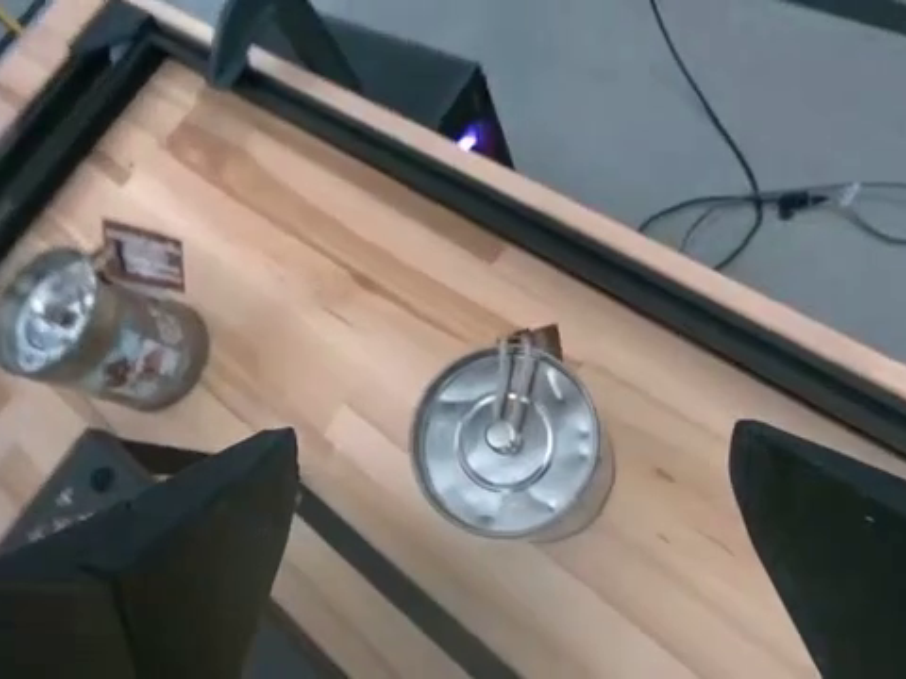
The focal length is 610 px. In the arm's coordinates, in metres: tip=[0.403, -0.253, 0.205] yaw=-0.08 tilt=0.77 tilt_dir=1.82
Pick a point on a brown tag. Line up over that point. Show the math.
Brown tag: at (138, 257)
Going straight down, the gripper lands at: (615, 525)
Offset right in the picture ≈ -0.247 m
Offset up in the picture ≈ 0.147 m
Picture right, in the arm's axes = (cos(yaw), sin(yaw)) = (cos(-0.08), sin(-0.08)) = (0.997, -0.080)
Picture up, in the arm's axes = (-sin(yaw), cos(yaw)) = (0.080, 0.997)
Move = offset right · picture right + offset up · picture up = -0.247 · (0.997, -0.080) + 0.147 · (0.080, 0.997) = (-0.234, 0.166) m
New position = tip + move = (0.403, -0.253) + (-0.234, 0.166) = (0.169, -0.087) m
Length of the move = √((-0.234)² + 0.166²) = 0.287 m
Lined up before the move (within 0.02 m)? 0.287 ≥ 0.02, so no
